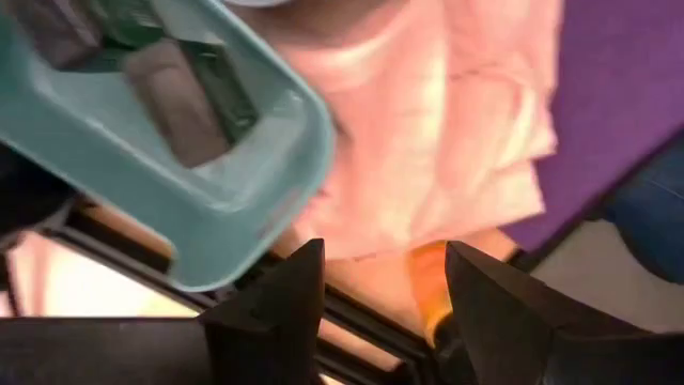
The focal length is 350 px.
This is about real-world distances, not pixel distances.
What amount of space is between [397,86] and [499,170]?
0.369 feet

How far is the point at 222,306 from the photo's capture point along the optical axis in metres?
0.066

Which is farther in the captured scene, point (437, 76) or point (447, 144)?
point (447, 144)

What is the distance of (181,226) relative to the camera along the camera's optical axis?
0.790ft

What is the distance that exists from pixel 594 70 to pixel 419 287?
199mm

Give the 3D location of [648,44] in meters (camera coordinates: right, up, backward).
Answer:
(0.209, 0.105, -0.237)

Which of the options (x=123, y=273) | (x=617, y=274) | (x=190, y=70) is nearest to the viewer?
(x=190, y=70)

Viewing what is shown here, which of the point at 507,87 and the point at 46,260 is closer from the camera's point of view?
the point at 507,87

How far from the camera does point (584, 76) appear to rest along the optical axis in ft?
0.803

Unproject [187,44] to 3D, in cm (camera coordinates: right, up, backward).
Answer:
(-8.4, 8.1, -18.4)

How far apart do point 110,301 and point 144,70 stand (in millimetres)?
215

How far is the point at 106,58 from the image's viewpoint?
17.1 cm

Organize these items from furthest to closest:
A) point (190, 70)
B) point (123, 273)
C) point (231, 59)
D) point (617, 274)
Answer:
point (617, 274)
point (123, 273)
point (231, 59)
point (190, 70)

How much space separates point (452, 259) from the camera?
9.8 centimetres

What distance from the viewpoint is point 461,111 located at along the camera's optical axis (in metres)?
0.239

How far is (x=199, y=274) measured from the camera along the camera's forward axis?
0.213 metres

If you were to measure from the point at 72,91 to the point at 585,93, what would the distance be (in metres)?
0.359

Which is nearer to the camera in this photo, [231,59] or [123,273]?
[231,59]

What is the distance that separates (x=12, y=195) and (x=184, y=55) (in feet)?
0.427

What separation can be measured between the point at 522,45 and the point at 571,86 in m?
0.055

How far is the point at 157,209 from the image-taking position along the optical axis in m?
0.236

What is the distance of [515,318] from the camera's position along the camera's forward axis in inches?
2.66

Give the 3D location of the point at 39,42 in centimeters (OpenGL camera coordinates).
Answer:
(-13.9, 7.0, -15.6)
